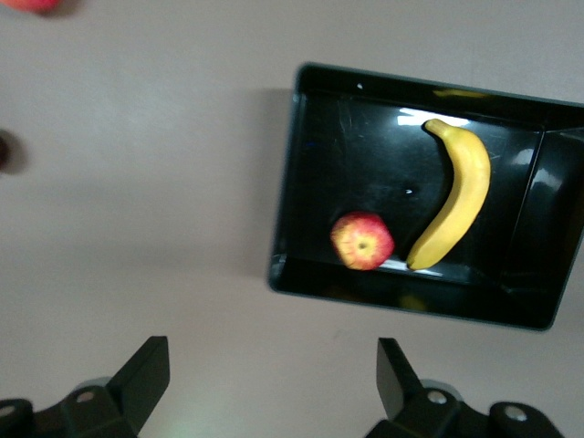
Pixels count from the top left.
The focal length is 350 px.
The apple at [362, 241] less wide than 140mm? Return a boolean. True
How far apart are the banana at [456, 196] and the apple at [362, 241] in real space, point to point? Approx. 130mm
How far away does the banana at [456, 196] sit from the point where this was shot? Approx. 423mm
